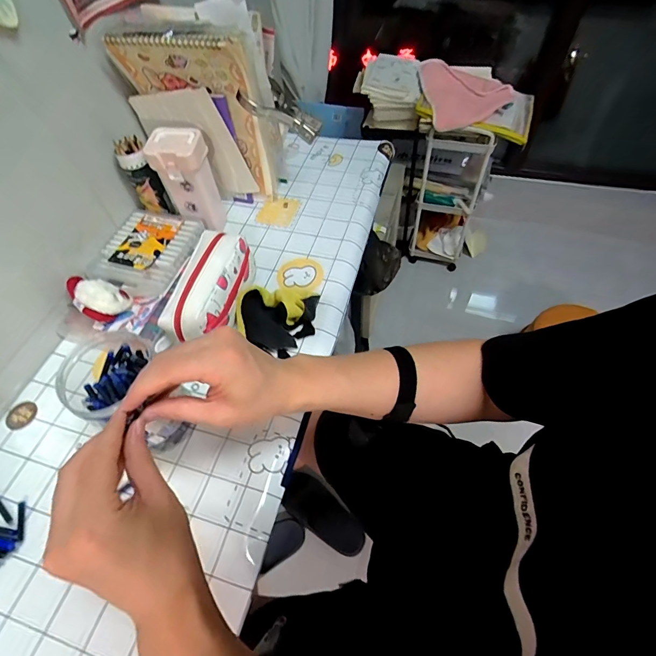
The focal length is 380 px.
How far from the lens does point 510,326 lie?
2035mm

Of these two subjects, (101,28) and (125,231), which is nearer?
(101,28)

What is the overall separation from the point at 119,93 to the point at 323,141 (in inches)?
16.97

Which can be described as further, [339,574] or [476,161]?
[476,161]

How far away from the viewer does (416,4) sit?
178.4 centimetres

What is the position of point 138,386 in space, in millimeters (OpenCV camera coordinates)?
(-145, 45, 294)

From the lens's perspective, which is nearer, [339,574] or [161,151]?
[161,151]

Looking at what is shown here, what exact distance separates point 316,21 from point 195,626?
62.64 inches

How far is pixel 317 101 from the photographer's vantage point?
1.476 meters

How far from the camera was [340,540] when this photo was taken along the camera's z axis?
1.043m

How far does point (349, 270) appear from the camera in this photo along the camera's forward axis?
26.65 inches

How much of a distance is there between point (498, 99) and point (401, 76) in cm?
32.0

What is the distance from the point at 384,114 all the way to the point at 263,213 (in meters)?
0.752

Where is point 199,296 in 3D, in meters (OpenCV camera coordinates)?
(-0.179, -0.045, 0.535)

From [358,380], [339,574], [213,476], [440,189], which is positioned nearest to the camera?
[358,380]

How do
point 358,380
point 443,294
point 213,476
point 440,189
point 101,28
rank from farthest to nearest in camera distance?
point 443,294
point 440,189
point 101,28
point 213,476
point 358,380

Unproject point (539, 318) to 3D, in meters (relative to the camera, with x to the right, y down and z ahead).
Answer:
(0.671, -0.030, 1.218)

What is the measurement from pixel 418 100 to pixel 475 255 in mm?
808

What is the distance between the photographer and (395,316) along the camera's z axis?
1.931 metres

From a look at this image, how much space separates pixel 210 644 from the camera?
25.5 centimetres

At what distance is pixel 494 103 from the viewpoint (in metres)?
1.240

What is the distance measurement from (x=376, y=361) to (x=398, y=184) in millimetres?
1261

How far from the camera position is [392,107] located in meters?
1.228
